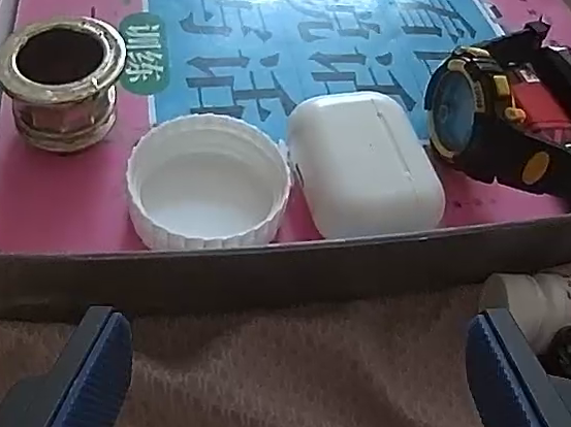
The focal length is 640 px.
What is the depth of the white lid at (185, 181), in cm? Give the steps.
Actual size ≈ 5.0 cm
Opposite edges: (127, 184), (289, 178)
Size in pixels = √((289 - 127)² + (184 - 178)²) = 162 px
Distance from the camera = focal length · actual size / size in pixels = 640 · 5.0 / 162 = 19.8 cm
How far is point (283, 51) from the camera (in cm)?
26.4
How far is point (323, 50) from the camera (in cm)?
26.8
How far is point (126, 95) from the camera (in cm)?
23.2
